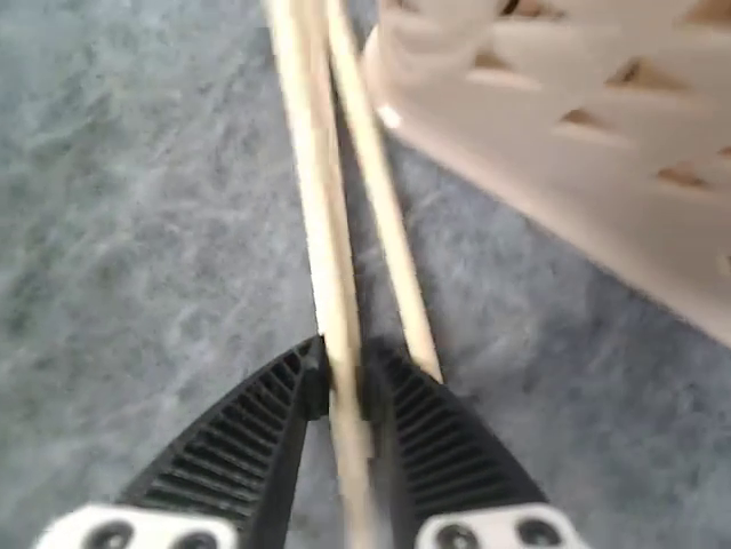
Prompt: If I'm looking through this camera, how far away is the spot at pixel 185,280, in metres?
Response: I'd estimate 0.122 m.

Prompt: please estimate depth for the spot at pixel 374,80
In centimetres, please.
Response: 12.1 cm.

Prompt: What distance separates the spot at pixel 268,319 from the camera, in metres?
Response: It's about 0.123 m away.

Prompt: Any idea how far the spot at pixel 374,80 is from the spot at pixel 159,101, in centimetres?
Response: approx 5.1 cm

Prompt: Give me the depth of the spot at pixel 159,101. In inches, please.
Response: Roughly 4.9 in.

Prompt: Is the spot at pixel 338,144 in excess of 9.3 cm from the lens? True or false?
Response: True.

